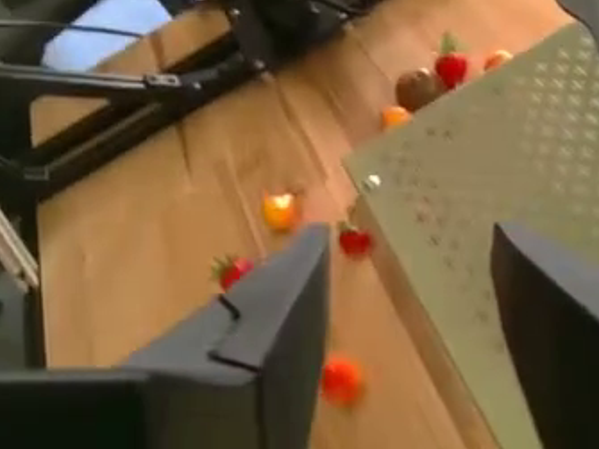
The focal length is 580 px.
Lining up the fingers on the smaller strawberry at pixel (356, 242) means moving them 1.9 centimeters to the left and 19.7 centimeters down.
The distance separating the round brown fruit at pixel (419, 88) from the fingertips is 44.3 centimeters.
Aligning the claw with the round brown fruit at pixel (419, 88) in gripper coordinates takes 3.9 centimeters to the right and 8.9 centimeters down.
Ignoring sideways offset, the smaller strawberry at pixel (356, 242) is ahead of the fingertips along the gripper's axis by 33.5 centimeters.
